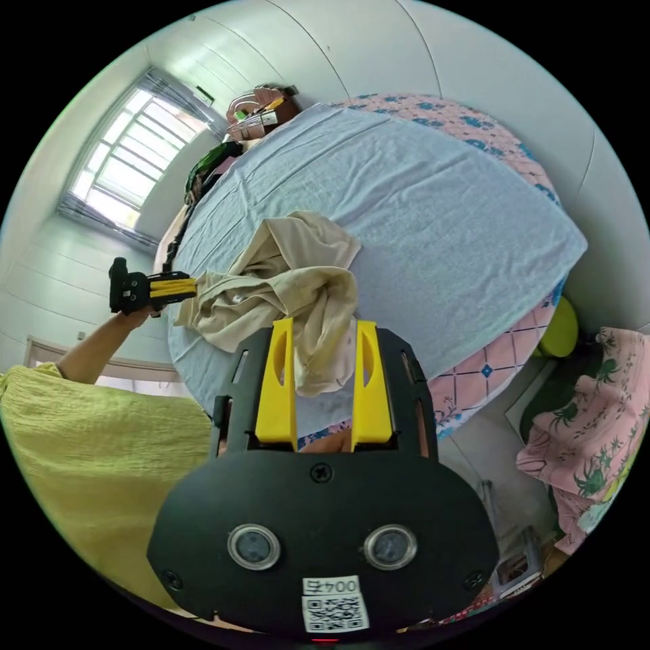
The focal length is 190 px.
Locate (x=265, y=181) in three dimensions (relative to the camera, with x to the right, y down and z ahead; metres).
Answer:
(-0.217, -0.535, 0.546)

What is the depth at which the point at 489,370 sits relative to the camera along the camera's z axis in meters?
0.202

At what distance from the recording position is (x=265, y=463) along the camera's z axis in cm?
4.6

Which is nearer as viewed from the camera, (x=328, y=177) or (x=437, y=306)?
(x=437, y=306)

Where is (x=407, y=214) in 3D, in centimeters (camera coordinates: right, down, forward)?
(15.4, -21.2, 29.5)

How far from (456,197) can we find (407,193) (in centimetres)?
9.7

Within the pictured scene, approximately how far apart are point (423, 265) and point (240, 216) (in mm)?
609

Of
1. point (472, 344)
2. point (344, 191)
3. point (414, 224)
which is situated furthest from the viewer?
point (344, 191)

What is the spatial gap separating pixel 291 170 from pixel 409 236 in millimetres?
493

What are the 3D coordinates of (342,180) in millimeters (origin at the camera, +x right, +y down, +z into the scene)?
(42, -369, 385)

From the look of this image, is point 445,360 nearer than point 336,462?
No

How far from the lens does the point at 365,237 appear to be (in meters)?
0.325

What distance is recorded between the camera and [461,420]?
209mm

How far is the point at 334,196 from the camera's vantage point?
382mm

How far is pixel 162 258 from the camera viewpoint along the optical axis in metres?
2.056

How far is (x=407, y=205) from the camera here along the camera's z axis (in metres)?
0.299

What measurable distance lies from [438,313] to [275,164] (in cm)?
77.7

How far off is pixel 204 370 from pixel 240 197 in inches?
25.79

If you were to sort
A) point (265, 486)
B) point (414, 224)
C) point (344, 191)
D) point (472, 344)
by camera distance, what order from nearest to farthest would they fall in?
point (265, 486) → point (472, 344) → point (414, 224) → point (344, 191)

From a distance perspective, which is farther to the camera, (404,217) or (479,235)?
(404,217)

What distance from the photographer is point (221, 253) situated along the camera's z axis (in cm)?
55.2

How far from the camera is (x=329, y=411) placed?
293 millimetres

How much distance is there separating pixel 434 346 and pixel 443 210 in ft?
0.812
